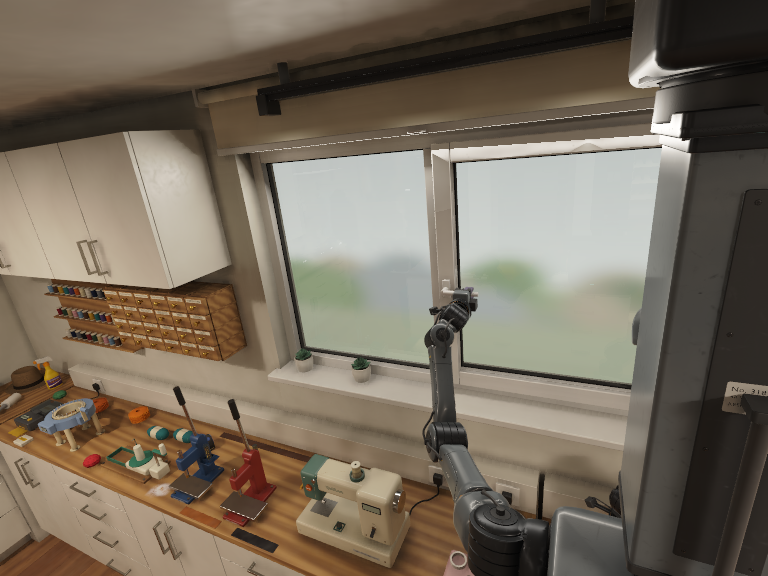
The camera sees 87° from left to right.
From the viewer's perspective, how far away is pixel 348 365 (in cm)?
182.0

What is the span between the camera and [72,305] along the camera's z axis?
8.171 feet

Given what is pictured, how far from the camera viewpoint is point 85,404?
2135mm

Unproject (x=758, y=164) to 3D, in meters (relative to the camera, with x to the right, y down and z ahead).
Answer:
(0.283, -0.093, 0.306)

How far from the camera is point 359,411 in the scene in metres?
1.779

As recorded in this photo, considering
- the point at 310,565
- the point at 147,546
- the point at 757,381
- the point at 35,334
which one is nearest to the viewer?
the point at 757,381

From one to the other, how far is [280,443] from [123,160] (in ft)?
4.532

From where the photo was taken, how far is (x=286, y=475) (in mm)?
1766

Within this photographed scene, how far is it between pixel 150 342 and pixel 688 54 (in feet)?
7.258

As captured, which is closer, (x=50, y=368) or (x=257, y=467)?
(x=257, y=467)

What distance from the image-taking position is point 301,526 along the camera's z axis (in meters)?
1.457

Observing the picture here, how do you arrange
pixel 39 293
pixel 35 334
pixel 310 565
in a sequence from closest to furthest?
1. pixel 310 565
2. pixel 39 293
3. pixel 35 334

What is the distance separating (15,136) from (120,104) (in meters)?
0.934

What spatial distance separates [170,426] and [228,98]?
1.709m

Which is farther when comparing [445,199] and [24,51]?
[445,199]

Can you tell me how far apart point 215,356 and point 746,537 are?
5.846ft

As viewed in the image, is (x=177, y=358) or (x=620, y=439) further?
(x=177, y=358)

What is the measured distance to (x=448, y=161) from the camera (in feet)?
4.229

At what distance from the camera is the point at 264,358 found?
192.2 cm

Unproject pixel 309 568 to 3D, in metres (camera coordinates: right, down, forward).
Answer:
(-0.251, 0.946, 1.364)

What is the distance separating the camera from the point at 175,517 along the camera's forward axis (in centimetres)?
164.1

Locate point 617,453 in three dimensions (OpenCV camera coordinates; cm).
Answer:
(77.5, 55.0, 134.2)

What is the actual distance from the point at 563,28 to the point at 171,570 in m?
2.587
